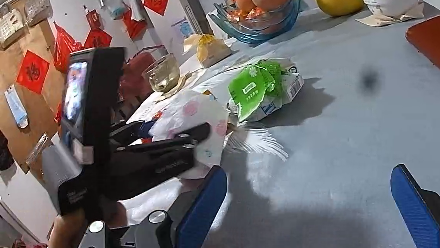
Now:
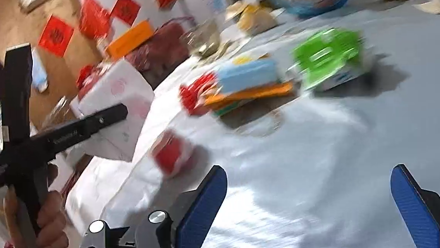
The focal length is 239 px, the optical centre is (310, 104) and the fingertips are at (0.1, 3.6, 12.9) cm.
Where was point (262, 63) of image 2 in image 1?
[205, 98]
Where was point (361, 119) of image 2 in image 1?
[283, 148]
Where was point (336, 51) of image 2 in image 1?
[260, 84]
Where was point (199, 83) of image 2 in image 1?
[155, 119]
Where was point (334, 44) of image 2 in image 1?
[258, 77]
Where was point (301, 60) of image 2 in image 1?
[235, 94]
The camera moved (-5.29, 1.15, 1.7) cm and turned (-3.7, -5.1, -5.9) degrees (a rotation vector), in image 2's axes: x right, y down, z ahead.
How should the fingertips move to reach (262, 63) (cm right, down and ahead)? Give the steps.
Match in image 1: (205, 98)
Lens distortion: too large to triangulate
Depth by eye ~ 27.0 cm
Right of the camera ~ -5.6 cm
Down from the camera ~ -4.8 cm
From the fingertips = (right, down, depth) - fingertips = (-5.6, -4.8, 27.0) - (0.1, 3.6, 12.9) = (-5.7, -8.4, 14.1) cm
Between the fingers? no
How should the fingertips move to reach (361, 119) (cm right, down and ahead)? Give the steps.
Match in image 1: (283, 148)
Lens distortion: small
Without the rotation = (283, 148) rotated by (3.7, 5.1, 5.9) degrees = (301, 130)
Shift in x = 301 - 361 = -60 px
Pixels from centre = 301 - 310 = -9 px
Depth = (focal length * move right - pixels from centre * move ahead) / shift = (239 * (-5.29) - (-9) * 1.7) / (-60) = (-1264.31 - (-15.3)) / (-60) = -1249.01 / (-60) = 20.8 cm
Right of the camera = (x - centre x) * depth / focal length = (361 - 310) * 20.8 / 239 = 4.4 cm
Down from the camera = (y - centre y) * depth / focal length = (119 - 104) * 20.8 / 239 = 1.3 cm
From the fingertips = (right, down, depth) - fingertips = (4.4, 1.3, 20.8) - (0.1, 3.6, 12.9) = (4.3, -2.3, 7.9) cm
Between the fingers? no
